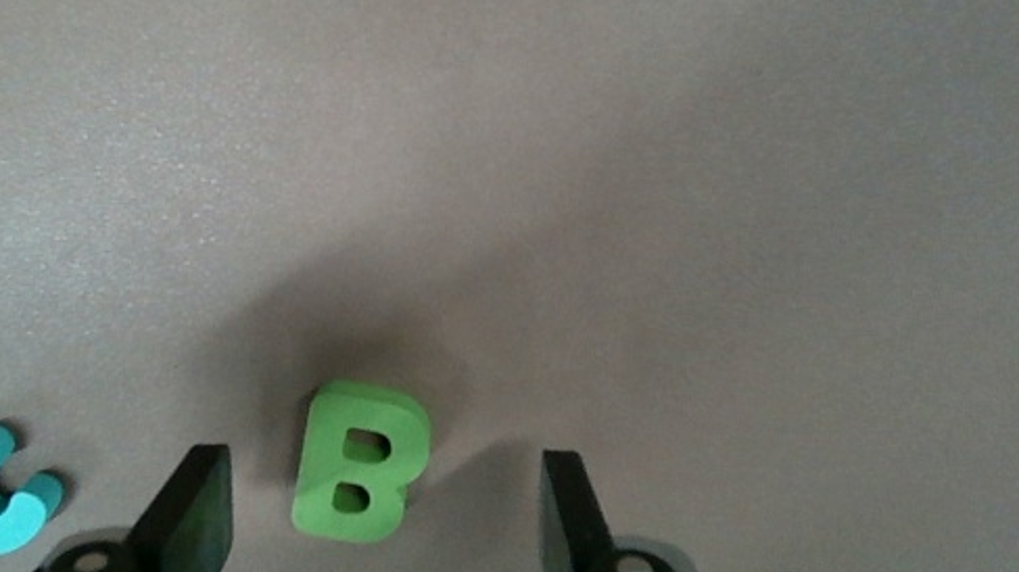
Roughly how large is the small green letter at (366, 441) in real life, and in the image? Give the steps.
Real size ≈ 3.3 cm
Edge pixels: (350, 541), (376, 387)
Size in the image = √((376 - 350)² + (541 - 387)²) = 156 px
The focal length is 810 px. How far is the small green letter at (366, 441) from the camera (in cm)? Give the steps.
Depth = focal length · real size / size in the image = 810 · 3.3 / 156 = 17.1 cm
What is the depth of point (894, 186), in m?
0.158
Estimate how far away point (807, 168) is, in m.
0.158
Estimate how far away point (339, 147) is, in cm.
15.7
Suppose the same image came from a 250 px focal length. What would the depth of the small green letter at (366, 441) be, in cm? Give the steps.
Depth = focal length · real size / size in the image = 250 · 3.3 / 156 = 5.3 cm
